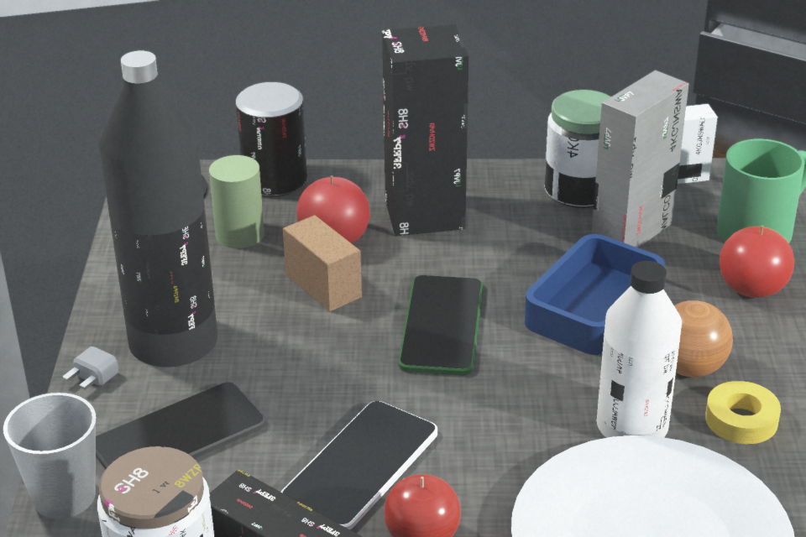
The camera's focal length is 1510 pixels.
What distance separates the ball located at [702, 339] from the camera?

The camera is 1.4 meters from the ball located at [702, 339].

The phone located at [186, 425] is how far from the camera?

1.4 meters.

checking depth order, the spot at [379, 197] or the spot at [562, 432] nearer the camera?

The spot at [562, 432].

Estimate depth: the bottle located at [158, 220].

That's 1.4 meters.

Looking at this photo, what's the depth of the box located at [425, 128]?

It's about 1.6 meters away.

